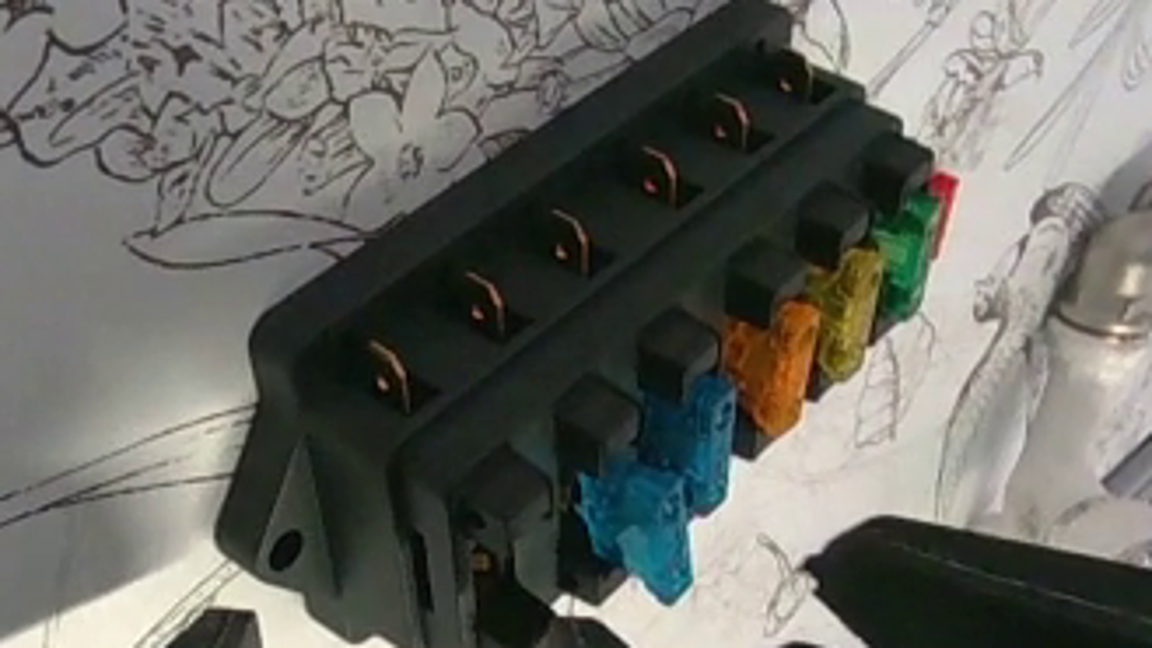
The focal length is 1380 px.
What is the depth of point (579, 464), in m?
0.151
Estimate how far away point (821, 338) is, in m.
0.182
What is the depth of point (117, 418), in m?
0.141
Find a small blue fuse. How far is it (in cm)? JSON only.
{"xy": [635, 502], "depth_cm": 15.5}
